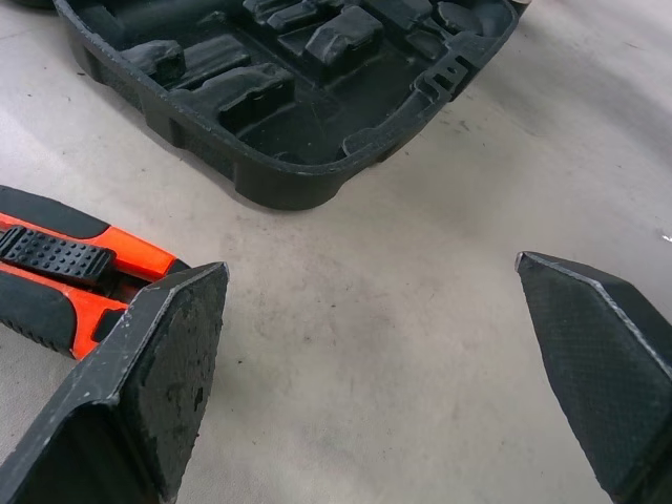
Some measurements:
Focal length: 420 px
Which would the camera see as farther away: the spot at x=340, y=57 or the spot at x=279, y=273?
The spot at x=340, y=57.
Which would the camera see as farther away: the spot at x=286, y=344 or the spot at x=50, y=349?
The spot at x=286, y=344.
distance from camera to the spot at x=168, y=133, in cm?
14.9 centimetres.
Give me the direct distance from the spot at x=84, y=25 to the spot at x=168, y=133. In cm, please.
4.3 centimetres.
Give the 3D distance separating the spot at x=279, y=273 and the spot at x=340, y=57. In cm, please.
11.1 centimetres.
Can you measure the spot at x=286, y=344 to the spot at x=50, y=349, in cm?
6.3 centimetres.
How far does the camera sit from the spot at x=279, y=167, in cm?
13.4 centimetres.
